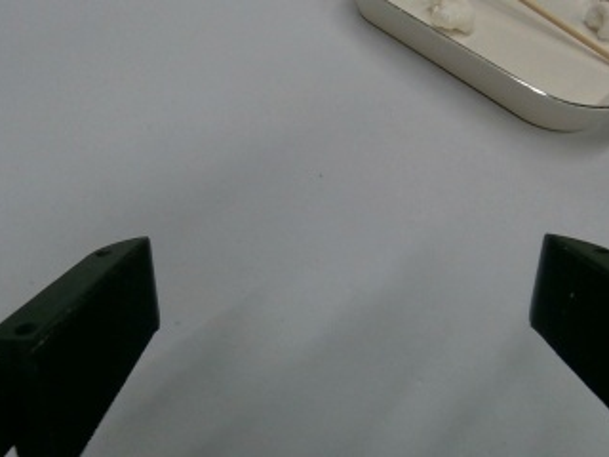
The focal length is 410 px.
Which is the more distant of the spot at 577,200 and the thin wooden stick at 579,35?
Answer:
the thin wooden stick at 579,35
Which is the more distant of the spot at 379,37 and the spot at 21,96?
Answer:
the spot at 379,37
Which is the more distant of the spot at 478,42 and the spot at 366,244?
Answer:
the spot at 478,42
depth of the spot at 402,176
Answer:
~0.157 meters
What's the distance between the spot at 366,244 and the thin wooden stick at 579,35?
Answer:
~0.173 meters
